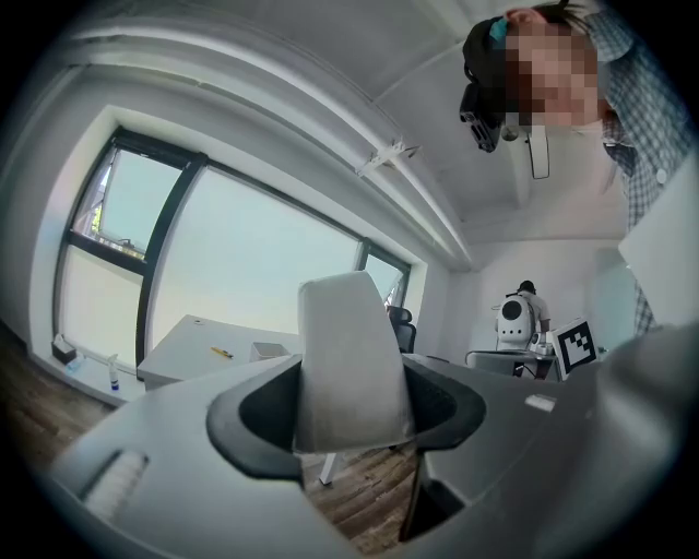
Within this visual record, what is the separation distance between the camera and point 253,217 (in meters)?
1.15

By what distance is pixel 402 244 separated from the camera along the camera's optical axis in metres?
1.73

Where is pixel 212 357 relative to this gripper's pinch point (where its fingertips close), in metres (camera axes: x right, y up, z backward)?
(-0.474, -0.224, -0.327)

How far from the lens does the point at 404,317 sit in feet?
5.59

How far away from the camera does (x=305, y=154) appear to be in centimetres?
101.9

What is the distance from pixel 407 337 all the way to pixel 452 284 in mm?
1664

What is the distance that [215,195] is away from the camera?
0.96 m

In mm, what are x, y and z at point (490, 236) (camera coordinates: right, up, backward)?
(2484, 709, -2310)

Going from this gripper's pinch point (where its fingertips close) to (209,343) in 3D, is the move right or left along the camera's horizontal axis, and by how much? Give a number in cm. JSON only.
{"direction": "left", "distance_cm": 55.7}

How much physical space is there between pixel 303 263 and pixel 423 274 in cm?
156.1

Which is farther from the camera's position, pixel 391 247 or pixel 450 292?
pixel 450 292

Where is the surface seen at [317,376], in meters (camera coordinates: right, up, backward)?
(-0.019, -0.061, -0.091)

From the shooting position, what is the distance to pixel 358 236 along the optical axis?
173.0 centimetres

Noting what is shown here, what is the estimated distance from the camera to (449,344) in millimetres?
2381

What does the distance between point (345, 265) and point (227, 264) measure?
1.09 metres

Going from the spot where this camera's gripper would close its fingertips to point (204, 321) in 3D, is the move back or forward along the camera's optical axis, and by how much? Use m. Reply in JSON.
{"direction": "forward", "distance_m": 0.577}

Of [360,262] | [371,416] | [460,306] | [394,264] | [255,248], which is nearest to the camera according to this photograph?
[371,416]

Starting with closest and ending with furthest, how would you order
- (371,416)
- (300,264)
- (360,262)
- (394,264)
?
(371,416) < (300,264) < (360,262) < (394,264)

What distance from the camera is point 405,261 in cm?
220.4

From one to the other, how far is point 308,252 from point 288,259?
193mm

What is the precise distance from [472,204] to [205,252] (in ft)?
12.69

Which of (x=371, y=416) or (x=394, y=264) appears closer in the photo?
(x=371, y=416)

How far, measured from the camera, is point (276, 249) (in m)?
1.28

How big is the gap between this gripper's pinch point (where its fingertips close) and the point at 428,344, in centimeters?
264.4

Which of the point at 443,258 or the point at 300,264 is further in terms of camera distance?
the point at 443,258

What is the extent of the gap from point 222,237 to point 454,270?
127.18 inches

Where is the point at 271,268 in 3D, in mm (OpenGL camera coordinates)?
(-622, 72, -1261)
